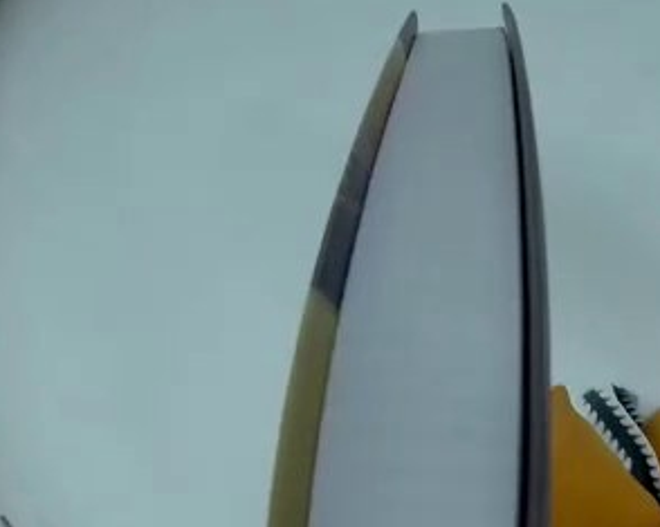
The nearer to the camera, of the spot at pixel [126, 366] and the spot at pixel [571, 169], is the spot at pixel [571, 169].
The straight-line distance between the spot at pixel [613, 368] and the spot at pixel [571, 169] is 13 inches.
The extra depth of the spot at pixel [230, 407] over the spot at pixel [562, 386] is 13 inches.
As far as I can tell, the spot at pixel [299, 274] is 22 inches from the camera.
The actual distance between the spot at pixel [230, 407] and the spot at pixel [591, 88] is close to 32 inches.
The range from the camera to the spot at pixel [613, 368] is 16 inches.
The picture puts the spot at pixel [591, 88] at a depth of 17 inches.
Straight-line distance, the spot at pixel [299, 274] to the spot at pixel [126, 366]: 18 inches.
